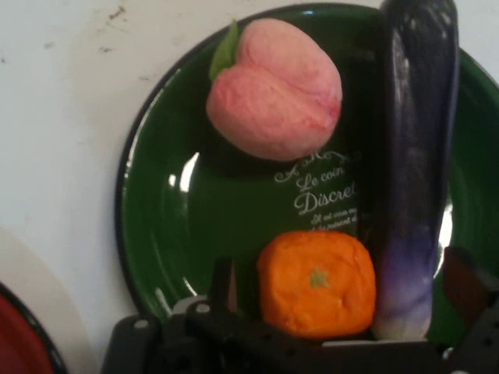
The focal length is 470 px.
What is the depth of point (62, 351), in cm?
25.7
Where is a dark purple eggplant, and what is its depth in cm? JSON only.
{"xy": [422, 44], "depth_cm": 23.2}
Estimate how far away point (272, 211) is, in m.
0.273
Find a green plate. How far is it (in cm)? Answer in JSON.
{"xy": [198, 202], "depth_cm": 27.4}
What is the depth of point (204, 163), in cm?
27.9
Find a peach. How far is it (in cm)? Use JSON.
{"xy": [274, 104], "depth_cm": 22.8}
